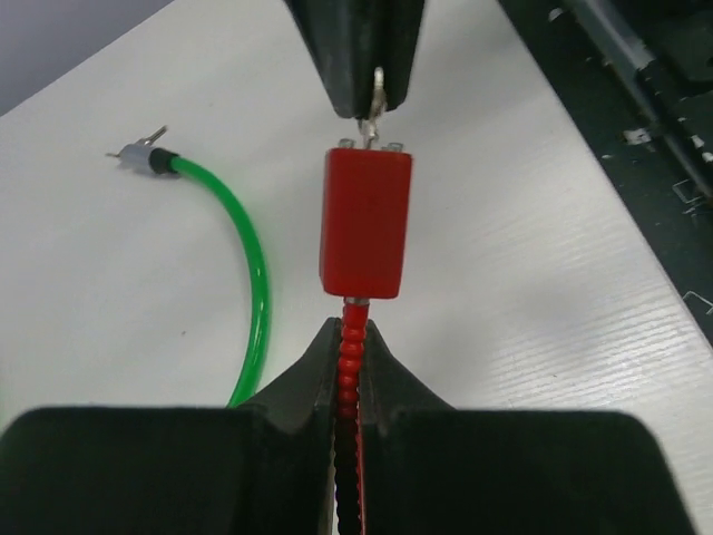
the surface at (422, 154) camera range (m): 0.286
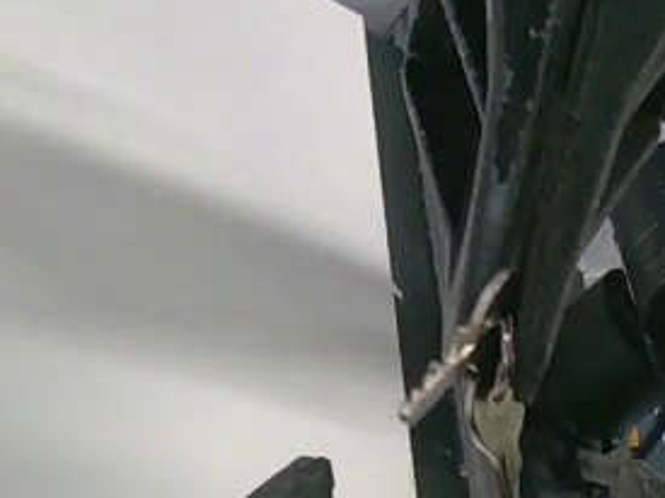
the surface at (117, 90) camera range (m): 0.422
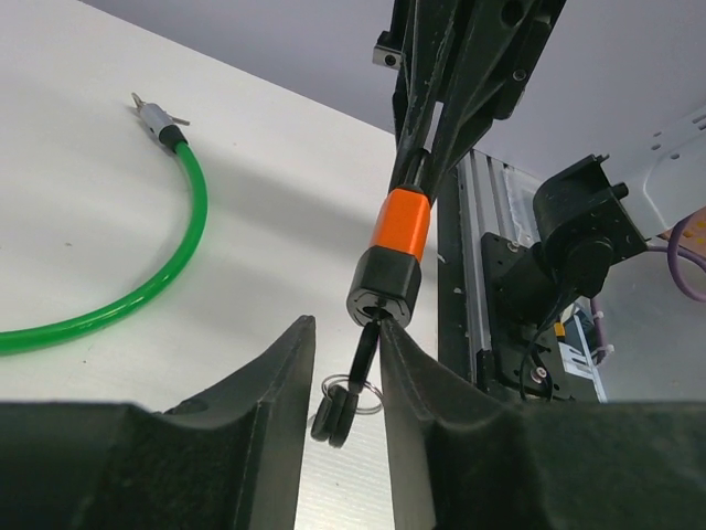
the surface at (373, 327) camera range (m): 0.146
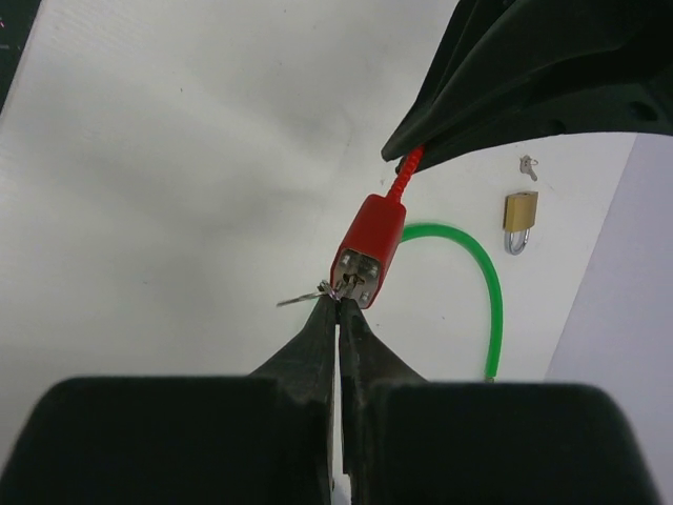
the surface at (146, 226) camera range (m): 0.239
